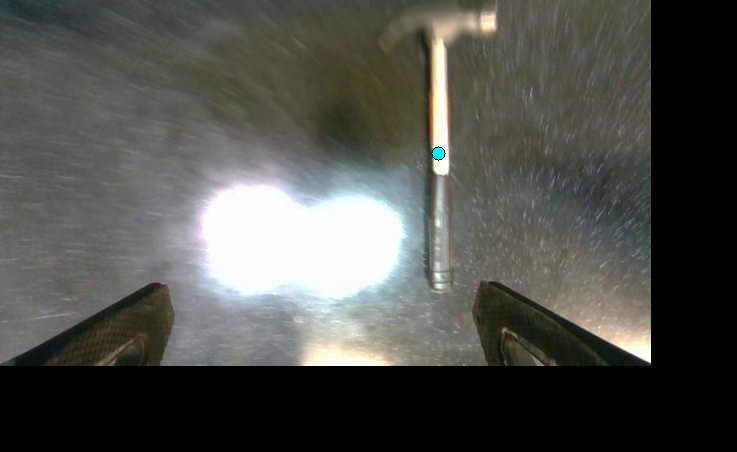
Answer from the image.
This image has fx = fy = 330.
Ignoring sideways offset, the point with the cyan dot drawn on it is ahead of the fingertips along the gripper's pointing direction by 13.8 centimeters.
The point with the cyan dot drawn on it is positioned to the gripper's right.
